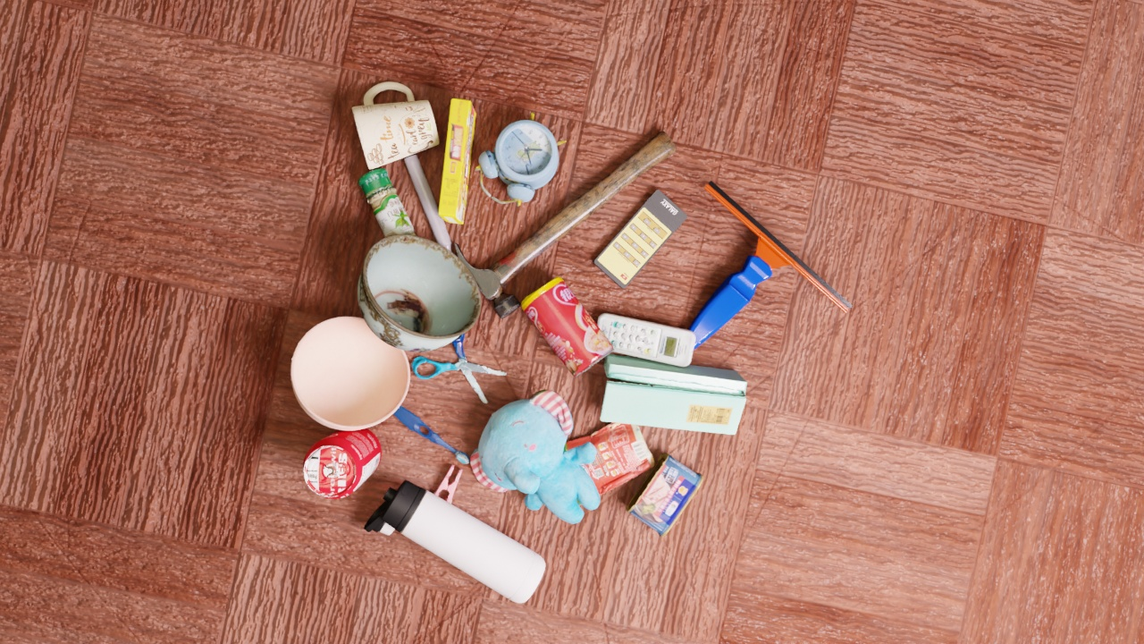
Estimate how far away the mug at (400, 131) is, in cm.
108.1
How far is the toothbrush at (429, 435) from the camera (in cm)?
110.7
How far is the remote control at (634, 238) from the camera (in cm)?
111.7
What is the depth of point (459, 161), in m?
1.06
